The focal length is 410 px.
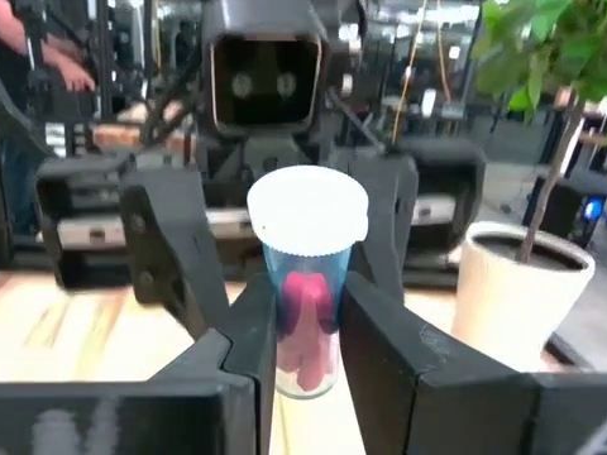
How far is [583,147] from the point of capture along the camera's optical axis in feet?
11.616

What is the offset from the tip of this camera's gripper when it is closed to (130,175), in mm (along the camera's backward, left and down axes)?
(-30, 63, -36)

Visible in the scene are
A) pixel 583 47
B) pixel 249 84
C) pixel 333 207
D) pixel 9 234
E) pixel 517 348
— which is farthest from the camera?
pixel 9 234

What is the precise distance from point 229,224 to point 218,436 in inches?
5.21

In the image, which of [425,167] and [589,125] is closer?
[425,167]

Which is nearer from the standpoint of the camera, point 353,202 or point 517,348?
point 353,202

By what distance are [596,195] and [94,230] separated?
12.269 ft

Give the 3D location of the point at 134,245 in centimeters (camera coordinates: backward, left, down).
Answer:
(-14.6, 6.1, 0.7)

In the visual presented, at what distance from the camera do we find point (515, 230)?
1.734 feet

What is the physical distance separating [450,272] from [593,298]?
2.473 meters

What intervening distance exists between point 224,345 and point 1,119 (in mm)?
567

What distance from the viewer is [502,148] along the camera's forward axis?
4.933 metres

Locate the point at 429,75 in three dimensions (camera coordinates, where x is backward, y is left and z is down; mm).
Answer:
(-4191, -1247, -1523)

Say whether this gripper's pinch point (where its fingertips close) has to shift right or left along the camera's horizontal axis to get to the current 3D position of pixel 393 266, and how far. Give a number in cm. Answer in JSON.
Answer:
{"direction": "right", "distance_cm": 2.5}

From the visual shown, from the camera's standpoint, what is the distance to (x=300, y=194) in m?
0.089

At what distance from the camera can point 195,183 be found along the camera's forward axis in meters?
0.141

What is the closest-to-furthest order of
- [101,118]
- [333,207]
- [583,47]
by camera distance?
1. [333,207]
2. [583,47]
3. [101,118]

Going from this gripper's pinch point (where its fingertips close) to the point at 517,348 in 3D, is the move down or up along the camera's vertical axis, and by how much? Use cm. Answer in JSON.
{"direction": "down", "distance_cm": 11.9}

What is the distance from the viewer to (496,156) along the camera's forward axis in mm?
4948

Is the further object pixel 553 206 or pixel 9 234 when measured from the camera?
pixel 553 206

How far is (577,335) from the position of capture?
7.166 feet

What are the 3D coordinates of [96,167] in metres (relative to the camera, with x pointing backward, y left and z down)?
(-0.145, 0.076, -0.022)

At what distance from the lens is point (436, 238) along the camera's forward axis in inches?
7.98

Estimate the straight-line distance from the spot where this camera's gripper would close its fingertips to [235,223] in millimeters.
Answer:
68

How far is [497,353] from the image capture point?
1.607 ft

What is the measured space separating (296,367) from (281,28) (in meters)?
0.118

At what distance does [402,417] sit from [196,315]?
0.067 meters
